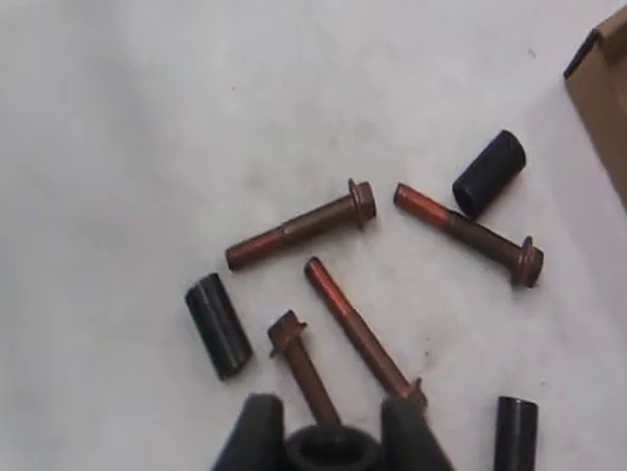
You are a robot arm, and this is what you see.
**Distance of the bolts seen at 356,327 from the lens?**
Maybe 298 mm.

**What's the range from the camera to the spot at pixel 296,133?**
I'd estimate 323 mm.

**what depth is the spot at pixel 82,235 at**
It's about 321 mm away.

